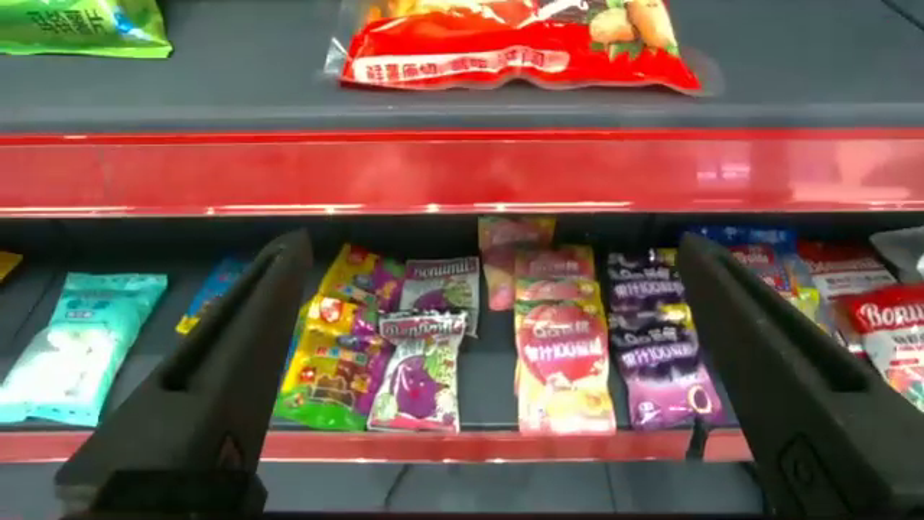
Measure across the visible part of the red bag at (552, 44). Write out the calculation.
True span ≈ 17.0 cm
Endpoints: (352, 42), (678, 46)
Span in the image = √((678 − 352)² + (46 − 42)²) = 326 px
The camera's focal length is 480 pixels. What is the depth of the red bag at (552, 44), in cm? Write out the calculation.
Depth = focal length × true span ÷ span in the image = 480 × 17.0 ÷ 326 = 25.0 cm
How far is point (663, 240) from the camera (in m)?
0.70
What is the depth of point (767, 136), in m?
0.25
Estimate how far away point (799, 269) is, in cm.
65.3
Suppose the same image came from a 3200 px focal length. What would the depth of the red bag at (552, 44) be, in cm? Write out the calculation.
Depth = focal length × true span ÷ span in the image = 3200 × 17.0 ÷ 326 = 166.9 cm
